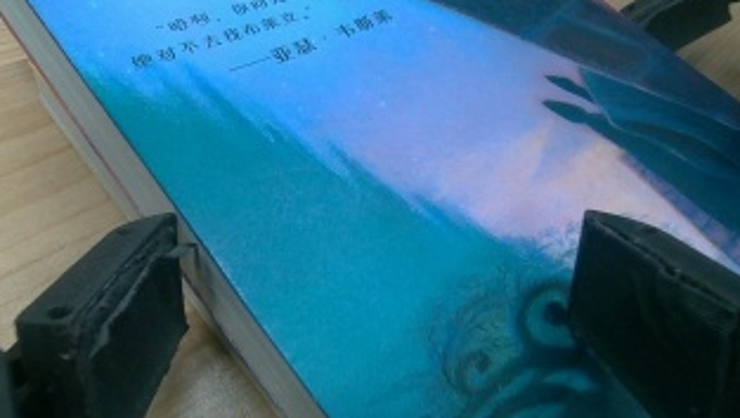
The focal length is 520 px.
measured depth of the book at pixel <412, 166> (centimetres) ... 10.2
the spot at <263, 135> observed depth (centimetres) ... 9.5
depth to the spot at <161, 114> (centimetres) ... 9.3
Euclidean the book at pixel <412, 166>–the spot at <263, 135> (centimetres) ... 3.0
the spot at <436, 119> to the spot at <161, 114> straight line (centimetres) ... 5.7
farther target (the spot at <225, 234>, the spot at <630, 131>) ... spot at <630, 131>
